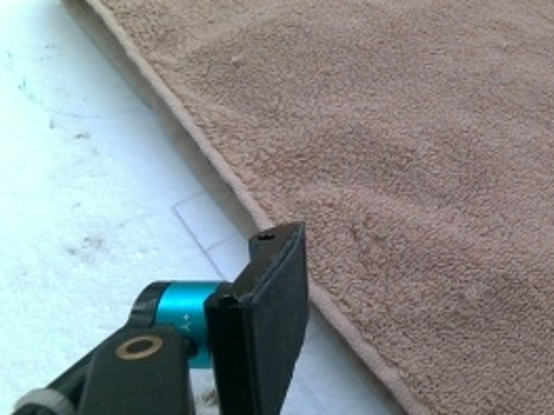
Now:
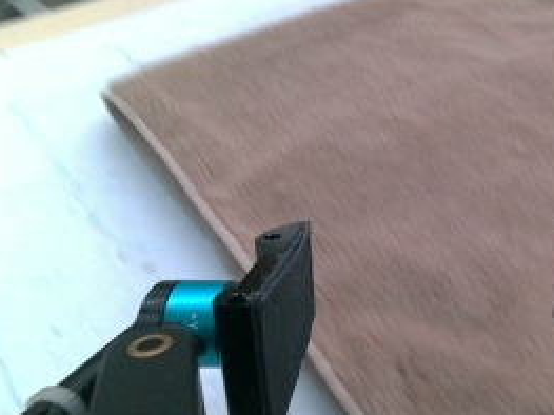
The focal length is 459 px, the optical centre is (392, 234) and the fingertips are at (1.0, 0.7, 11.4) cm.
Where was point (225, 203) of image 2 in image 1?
[168, 66]
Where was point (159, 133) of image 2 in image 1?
out of view
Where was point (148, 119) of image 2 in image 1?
out of view
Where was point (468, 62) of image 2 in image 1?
out of view
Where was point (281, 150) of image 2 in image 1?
[240, 25]
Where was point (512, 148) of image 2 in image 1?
[496, 43]
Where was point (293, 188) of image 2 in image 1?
[250, 60]
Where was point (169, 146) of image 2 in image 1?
[112, 8]
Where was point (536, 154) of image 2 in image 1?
[519, 51]
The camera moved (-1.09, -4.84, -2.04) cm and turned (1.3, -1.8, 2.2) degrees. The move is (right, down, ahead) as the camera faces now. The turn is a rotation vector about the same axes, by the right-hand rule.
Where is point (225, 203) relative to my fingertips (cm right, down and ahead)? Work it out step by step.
Same point in image 1: (168, 66)
Lens distortion: small
With the camera's turn undone = (168, 66) rotated by (-1.3, 1.8, -2.2) degrees = (181, 88)
Parallax in y = 88 - 203 = -115 px
Pixels from centre = 88 - 234 = -146 px
Depth = (focal length * move down - pixels from centre * move ahead) / parallax = (459 * (-4.84) - (-146) * (-2.04)) / (-115) = (-2221.56 - 297.84) / (-115) = -2519.4 / (-115) = 21.9 cm
Right of the camera = (x - centre x) * depth / focal length = (225 - 392) * 21.9 / 459 = -8.0 cm
Down from the camera = (y - centre y) * depth / focal length = (203 - 234) * 21.9 / 459 = -1.5 cm
Offset = (right, down, depth) - fingertips = (-8.0, -1.5, 21.9) - (1.0, 0.7, 11.4) = (-9.0, -2.2, 10.5) cm
Is that point where the fingertips would close? no
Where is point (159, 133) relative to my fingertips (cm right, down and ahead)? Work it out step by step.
Same point in image 1: out of view, so can't triangulate
Estimated depth ≈ 23.5 cm
Right of the camera = (x - centre x) * depth / focal length = (159 - 392) * 23.5 / 459 = -11.9 cm
Down from the camera = (y - centre y) * depth / focal length = (133 - 234) * 23.5 / 459 = -5.2 cm
Offset = (right, down, depth) - fingertips = (-11.9, -5.2, 23.5) - (1.0, 0.7, 11.4) = (-12.9, -5.9, 12.1) cm
Is that point where the fingertips would close? no
